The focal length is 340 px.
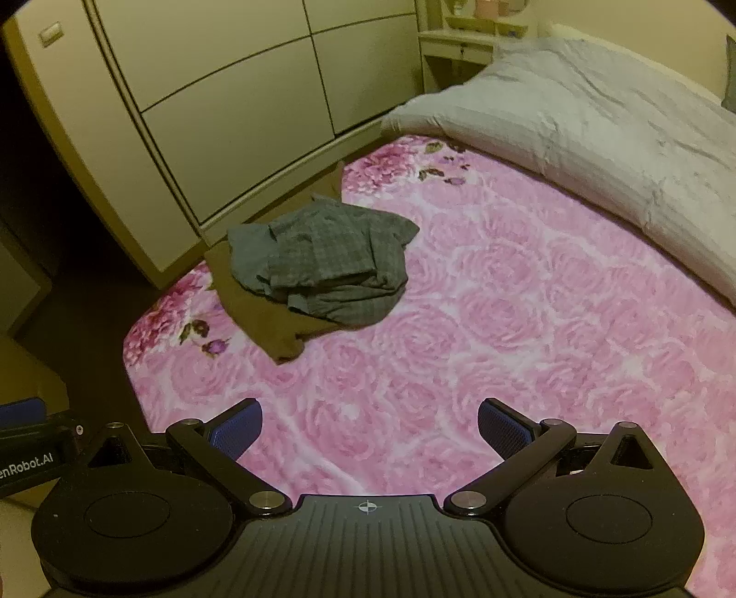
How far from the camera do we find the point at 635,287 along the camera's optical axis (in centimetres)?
51.7

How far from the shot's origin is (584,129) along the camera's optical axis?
60.9 centimetres

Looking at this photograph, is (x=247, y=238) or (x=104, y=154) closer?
(x=247, y=238)

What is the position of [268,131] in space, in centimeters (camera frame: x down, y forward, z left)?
(-88.3, 143.2, 46.7)

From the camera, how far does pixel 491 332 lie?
52.0cm

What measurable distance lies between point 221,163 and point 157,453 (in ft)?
5.249

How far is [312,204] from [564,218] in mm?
541

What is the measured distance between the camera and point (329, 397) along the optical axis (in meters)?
0.491

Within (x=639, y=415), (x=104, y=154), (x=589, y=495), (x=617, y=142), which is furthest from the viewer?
(x=104, y=154)

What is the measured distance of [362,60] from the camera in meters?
1.506

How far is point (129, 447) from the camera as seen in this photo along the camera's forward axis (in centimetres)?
6.6

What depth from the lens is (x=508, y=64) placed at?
3.119ft

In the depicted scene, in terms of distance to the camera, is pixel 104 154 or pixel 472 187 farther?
pixel 104 154

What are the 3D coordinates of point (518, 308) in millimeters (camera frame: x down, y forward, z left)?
(-14, 538, -252)

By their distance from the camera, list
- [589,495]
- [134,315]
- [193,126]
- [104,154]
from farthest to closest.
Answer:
[134,315] → [193,126] → [104,154] → [589,495]

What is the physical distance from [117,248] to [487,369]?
7.515ft

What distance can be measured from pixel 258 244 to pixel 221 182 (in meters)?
1.026

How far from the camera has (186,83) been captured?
3.346ft

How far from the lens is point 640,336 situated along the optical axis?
1.523ft

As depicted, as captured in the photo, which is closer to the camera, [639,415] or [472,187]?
[639,415]

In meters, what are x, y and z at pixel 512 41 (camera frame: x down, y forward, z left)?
(-1.358, 1.184, -0.720)

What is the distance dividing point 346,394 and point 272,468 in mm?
152

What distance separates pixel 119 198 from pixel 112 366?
0.757 metres
